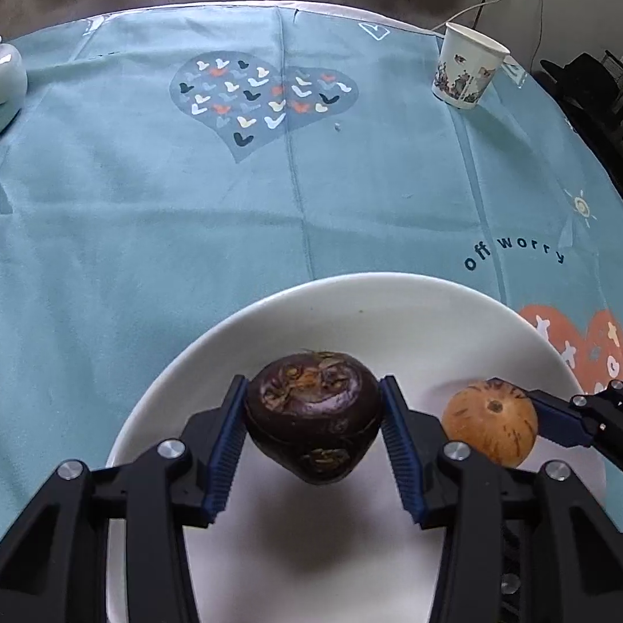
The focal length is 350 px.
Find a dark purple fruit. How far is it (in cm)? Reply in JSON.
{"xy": [313, 417], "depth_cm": 10.1}
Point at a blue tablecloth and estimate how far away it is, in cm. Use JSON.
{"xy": [141, 205], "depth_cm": 19.0}
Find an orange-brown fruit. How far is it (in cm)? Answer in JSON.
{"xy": [491, 421], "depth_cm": 12.9}
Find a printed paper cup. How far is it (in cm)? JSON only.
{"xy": [471, 67], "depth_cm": 26.8}
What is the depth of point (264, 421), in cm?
10.2
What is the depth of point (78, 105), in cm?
21.9
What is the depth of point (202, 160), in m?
0.215
